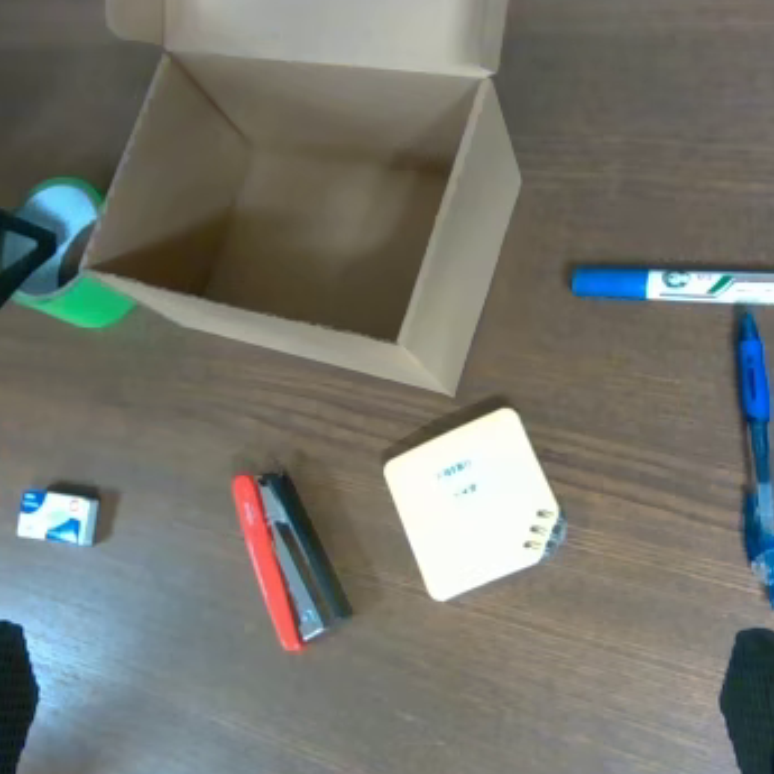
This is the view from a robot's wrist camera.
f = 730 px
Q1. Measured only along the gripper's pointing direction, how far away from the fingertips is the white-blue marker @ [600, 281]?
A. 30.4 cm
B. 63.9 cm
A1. A. 30.4 cm

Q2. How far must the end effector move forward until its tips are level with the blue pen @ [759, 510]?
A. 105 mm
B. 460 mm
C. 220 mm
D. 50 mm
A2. C. 220 mm

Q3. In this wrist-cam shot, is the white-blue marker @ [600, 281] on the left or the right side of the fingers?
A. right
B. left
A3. A. right

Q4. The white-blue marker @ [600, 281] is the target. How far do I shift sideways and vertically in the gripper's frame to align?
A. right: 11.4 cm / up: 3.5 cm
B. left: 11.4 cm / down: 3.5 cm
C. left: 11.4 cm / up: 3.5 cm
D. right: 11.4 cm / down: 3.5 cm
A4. D. right: 11.4 cm / down: 3.5 cm

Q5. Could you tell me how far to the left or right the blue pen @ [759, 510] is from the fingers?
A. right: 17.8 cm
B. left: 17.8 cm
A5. A. right: 17.8 cm

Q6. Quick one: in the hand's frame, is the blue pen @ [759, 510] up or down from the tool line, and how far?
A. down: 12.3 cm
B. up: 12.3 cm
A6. A. down: 12.3 cm

